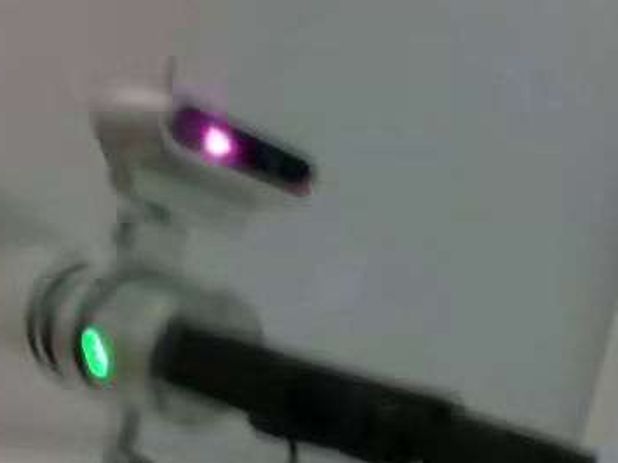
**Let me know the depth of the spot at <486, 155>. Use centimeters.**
78.6cm

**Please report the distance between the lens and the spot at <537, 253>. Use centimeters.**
80.5cm

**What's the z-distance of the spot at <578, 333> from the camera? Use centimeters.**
82.1cm

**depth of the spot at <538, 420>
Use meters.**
0.824m

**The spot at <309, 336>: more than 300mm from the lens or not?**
yes

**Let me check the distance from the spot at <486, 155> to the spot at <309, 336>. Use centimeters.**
18.9cm

